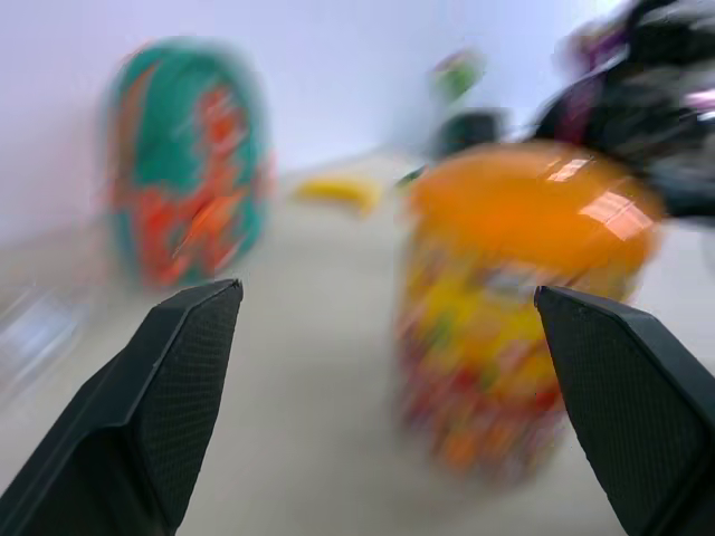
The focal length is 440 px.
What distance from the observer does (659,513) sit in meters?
0.063

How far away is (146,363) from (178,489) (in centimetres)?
2.2

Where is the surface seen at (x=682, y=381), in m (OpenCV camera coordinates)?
(0.046, 0.016, 0.062)

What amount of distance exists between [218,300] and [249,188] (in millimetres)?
440

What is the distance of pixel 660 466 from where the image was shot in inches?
2.47

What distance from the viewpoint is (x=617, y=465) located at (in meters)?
0.072

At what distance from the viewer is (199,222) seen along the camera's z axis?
0.447 metres

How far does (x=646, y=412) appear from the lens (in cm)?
6.6

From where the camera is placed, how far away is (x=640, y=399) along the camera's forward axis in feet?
0.220

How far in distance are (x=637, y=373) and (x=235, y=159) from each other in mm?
459

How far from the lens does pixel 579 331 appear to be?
86 mm

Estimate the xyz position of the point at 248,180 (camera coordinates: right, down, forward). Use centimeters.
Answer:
(-12.4, -10.2, 50.1)

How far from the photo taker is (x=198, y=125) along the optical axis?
416 millimetres

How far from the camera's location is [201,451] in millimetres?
78

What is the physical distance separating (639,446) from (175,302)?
0.081 metres

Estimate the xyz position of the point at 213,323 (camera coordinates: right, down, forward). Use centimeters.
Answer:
(-2.8, 1.0, 8.5)

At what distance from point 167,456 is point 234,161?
442 mm
